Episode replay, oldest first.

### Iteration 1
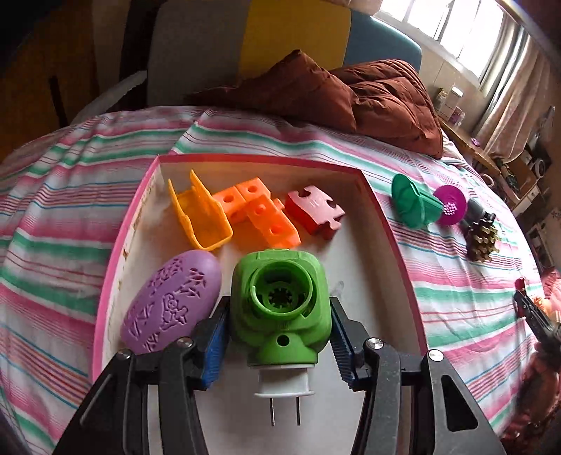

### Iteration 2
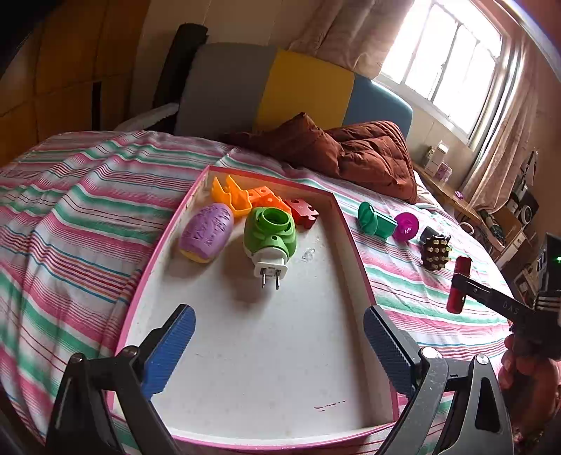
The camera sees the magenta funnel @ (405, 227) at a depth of 34.8 cm.
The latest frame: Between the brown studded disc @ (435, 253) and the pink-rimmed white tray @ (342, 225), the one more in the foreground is the pink-rimmed white tray.
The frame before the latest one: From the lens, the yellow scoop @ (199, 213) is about 14.1 cm away.
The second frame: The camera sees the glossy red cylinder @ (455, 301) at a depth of 18.8 cm.
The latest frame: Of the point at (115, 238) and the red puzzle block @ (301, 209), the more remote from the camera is the red puzzle block @ (301, 209).
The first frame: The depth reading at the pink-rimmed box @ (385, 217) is 15.5 cm.
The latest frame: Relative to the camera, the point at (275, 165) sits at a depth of 41.6 cm.
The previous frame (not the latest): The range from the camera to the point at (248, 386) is 10.4 cm.
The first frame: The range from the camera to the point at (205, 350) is 7.3 cm.
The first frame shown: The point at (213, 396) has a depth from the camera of 9.7 cm.
